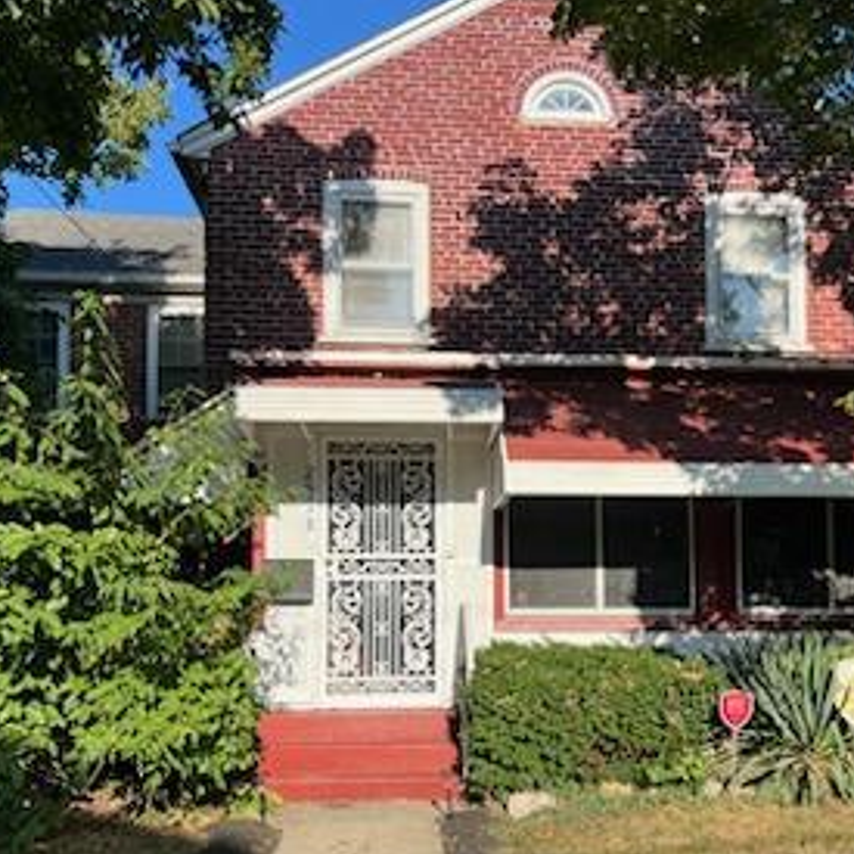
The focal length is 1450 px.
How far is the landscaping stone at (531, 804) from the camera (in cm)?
930.5
